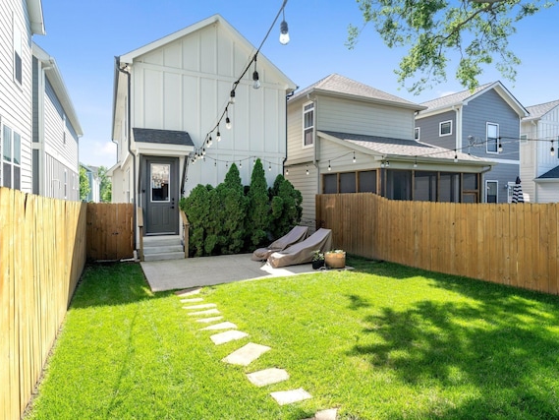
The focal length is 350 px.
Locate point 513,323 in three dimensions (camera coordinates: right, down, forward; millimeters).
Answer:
(3107, 1500, 4582)

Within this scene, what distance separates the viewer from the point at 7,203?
2.42 metres

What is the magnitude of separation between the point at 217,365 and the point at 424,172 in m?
11.9

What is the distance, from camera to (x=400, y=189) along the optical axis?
1245 cm

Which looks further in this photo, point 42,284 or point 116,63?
point 116,63

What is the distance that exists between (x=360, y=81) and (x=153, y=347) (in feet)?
52.5

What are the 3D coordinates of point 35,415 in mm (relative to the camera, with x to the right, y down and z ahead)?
(-1847, 1558, 2697)

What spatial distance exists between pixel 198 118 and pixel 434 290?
868 cm

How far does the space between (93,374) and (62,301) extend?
1946mm

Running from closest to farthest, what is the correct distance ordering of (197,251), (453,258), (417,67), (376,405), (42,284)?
(376,405)
(42,284)
(453,258)
(197,251)
(417,67)

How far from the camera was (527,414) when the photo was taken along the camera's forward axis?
2632mm

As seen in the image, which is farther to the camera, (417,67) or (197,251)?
(417,67)

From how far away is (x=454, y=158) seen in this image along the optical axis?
12.5 m

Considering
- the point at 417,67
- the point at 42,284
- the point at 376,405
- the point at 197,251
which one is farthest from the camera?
the point at 417,67

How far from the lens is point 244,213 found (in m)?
10.5

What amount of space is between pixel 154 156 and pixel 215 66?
12.0 ft

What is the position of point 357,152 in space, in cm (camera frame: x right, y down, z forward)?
(269, -197, 1205)

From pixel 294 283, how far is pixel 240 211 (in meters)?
3.94

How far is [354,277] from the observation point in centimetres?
739

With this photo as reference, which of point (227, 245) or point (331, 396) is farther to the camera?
point (227, 245)

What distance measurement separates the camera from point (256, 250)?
9.98 meters

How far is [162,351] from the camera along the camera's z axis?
12.5ft

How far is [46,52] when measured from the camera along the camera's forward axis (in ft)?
35.5
